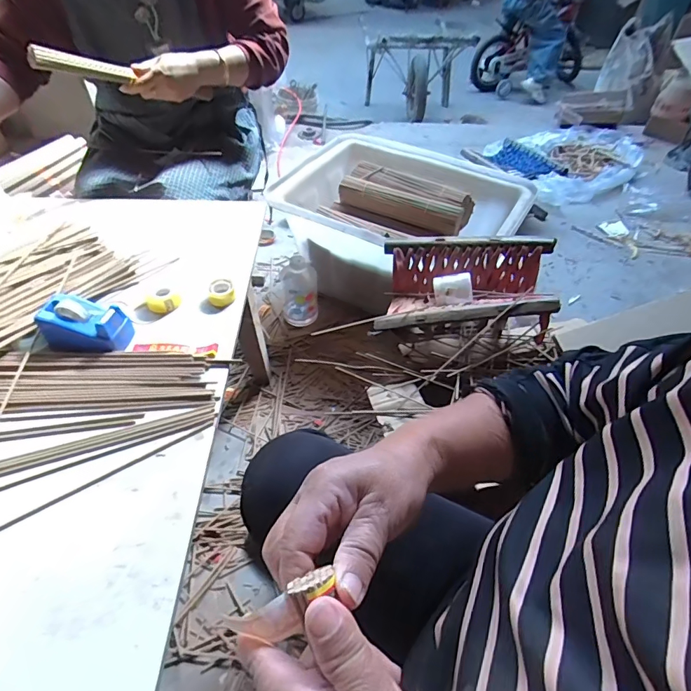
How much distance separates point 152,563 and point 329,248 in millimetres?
808

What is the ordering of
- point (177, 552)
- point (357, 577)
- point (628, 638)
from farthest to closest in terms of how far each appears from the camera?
point (177, 552)
point (357, 577)
point (628, 638)

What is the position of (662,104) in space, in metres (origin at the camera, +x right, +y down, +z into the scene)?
(1.412, -1.072, 1.970)

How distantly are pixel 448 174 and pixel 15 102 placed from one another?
93.7 centimetres

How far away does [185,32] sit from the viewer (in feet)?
2.832

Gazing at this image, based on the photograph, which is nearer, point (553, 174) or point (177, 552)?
point (177, 552)

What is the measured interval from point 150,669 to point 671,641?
36.1 centimetres

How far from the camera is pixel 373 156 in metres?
1.213

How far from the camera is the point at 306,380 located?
3.510 feet

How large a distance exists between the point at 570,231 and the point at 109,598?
1598mm

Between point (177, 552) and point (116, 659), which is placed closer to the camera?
point (116, 659)

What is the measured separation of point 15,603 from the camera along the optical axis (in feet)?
1.236

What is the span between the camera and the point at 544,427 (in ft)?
1.096

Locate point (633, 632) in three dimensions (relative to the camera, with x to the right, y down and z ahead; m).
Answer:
(0.111, 0.111, 0.171)

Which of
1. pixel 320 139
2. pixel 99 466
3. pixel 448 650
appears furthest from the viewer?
pixel 320 139

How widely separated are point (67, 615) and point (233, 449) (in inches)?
22.84

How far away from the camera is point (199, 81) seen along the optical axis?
853 mm

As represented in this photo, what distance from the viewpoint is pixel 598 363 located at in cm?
34.6

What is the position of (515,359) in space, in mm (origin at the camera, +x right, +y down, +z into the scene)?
(313, 25, 815)

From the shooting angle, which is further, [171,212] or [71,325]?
[171,212]

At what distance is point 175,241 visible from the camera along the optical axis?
718mm

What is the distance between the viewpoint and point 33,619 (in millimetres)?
369

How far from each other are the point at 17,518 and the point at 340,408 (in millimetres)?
675
